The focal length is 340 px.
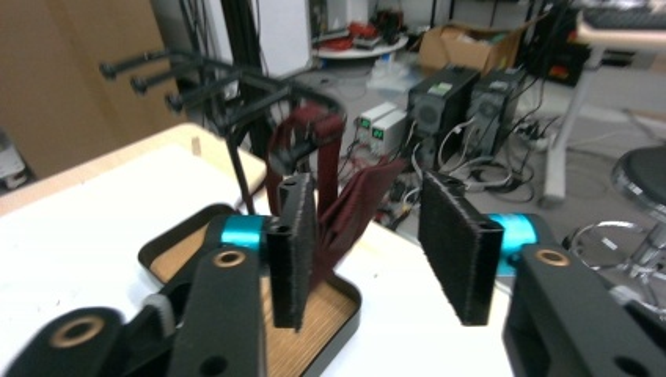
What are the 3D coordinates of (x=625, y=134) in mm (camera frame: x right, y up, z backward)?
(1544, 288, -1776)

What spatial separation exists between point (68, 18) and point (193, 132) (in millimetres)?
1380

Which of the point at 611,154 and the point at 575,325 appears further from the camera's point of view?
the point at 611,154

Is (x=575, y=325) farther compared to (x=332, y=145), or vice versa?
(x=332, y=145)

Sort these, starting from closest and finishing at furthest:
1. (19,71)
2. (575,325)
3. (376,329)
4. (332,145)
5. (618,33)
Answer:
(575,325) < (332,145) < (376,329) < (618,33) < (19,71)

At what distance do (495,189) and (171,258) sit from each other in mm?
1409

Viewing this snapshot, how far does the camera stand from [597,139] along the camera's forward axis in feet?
5.742

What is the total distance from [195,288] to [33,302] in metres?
0.359

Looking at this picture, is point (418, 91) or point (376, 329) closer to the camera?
point (376, 329)

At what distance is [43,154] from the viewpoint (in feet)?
5.143

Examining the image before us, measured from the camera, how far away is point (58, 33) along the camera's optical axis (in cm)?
143.8

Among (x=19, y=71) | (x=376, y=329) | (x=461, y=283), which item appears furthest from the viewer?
(x=19, y=71)

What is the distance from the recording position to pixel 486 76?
1549 millimetres

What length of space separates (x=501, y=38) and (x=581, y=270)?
2.482 meters

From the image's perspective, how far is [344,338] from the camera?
254 millimetres

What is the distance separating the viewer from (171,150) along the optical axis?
509mm

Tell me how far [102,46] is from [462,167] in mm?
1749

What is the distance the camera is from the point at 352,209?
0.141 metres

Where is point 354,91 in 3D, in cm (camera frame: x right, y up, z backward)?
(15.5, 67.9, -238.4)

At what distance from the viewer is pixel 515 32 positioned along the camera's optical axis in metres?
2.193

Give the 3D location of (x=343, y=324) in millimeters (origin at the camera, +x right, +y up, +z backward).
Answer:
(8, -97, -244)

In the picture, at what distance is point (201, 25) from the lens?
1.128 metres
